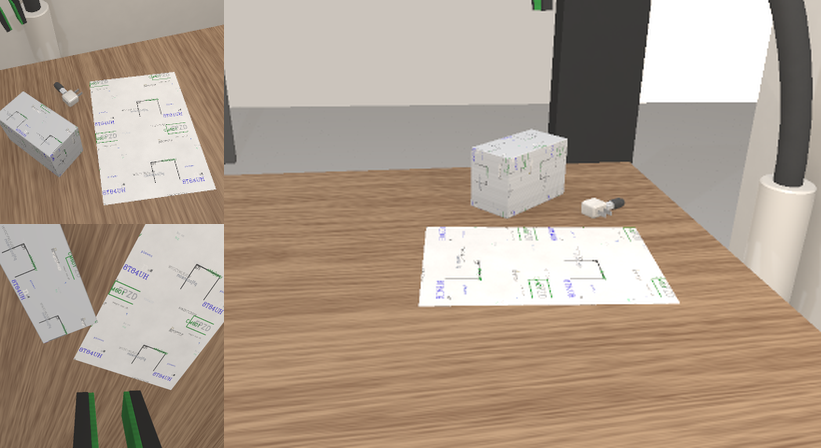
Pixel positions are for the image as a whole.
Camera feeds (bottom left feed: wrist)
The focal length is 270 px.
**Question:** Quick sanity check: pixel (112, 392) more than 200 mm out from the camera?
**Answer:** Yes.

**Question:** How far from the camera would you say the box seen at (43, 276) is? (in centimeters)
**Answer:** 28 cm.

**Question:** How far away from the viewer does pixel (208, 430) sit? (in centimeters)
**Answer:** 62 cm.

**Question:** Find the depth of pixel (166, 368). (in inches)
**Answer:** 20 in.

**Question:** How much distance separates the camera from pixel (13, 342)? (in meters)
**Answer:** 0.41 m.

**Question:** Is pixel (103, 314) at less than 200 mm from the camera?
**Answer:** No.

